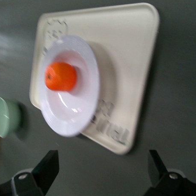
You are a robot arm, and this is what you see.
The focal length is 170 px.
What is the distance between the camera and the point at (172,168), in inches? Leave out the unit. 9.6
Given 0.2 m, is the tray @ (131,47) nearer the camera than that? Nope
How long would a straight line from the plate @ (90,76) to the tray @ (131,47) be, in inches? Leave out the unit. 3.8
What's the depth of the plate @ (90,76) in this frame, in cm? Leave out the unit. 32.8
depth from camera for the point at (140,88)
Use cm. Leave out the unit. 27.7
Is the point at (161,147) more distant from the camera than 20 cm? Yep
